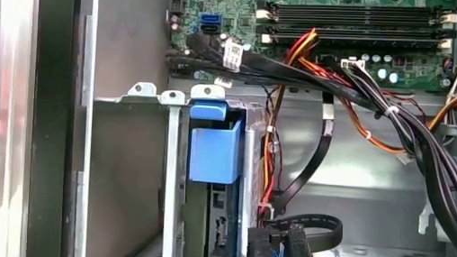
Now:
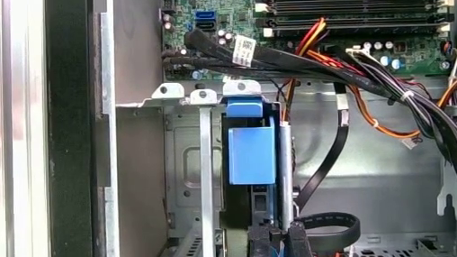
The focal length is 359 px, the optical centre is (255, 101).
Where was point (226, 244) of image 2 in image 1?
[184, 237]
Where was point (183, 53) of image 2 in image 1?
[185, 53]
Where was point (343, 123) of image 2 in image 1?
[326, 133]
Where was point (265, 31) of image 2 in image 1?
[264, 37]
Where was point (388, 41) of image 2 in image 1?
[386, 55]
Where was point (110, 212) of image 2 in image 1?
[81, 194]
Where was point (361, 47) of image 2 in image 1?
[357, 58]
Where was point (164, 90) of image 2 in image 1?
[138, 88]
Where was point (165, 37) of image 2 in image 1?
[173, 37]
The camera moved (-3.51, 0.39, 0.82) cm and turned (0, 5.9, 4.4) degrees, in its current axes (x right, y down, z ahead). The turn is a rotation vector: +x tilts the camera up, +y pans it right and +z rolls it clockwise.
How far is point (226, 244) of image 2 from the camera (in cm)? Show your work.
Match in image 1: (184, 237)
Lens distortion: small
Without the rotation = (184, 237) rotated by (0, -5.9, -4.4) degrees = (156, 247)
Disparity in x = 156 - 226 = -70 px
Pixels from centre = 156 - 255 = -99 px
Depth = (focal length · move right - pixels from centre · move ahead) / disparity = (359 · (-3.51) - (-99) · 0.82) / (-70) = (-1260.09 - (-81.18)) / (-70) = -1178.91 / (-70) = 16.8 cm
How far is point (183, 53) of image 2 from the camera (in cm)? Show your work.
Match in image 1: (185, 53)
Lens distortion: small
Without the rotation = (185, 53) rotated by (0, -5.9, -4.4) degrees = (142, 59)
Disparity in x = 142 - 183 = -41 px
Pixels from centre = 142 - 255 = -113 px
Depth = (focal length · move right - pixels from centre · move ahead) / disparity = (359 · (-3.51) - (-113) · 0.82) / (-41) = (-1260.09 - (-92.66)) / (-41) = -1167.43 / (-41) = 28.5 cm
